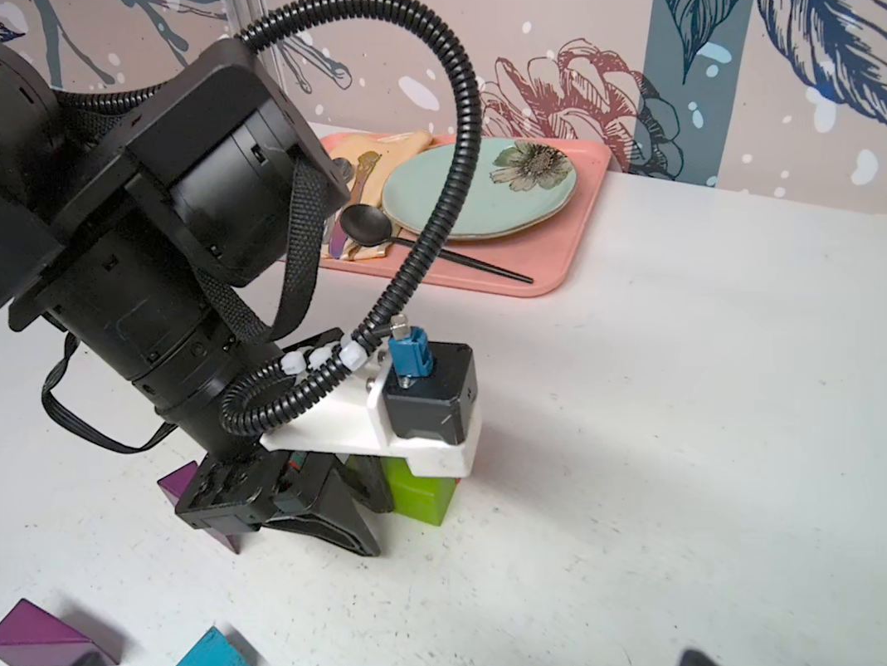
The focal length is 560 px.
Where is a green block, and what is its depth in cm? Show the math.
Location: (421, 496)
Edge pixels: (387, 481), (448, 503)
Size in pixels = √((448 − 387)² + (503 − 481)²) = 65 px
Physical size ≈ 3.7 cm
Depth = focal length × physical size ÷ size in pixels = 560 × 3.7 ÷ 65 = 31.9 cm
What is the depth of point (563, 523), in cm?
32.1
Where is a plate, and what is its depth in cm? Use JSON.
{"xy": [525, 177], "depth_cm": 59.0}
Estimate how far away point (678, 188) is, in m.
0.554
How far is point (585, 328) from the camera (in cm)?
43.3
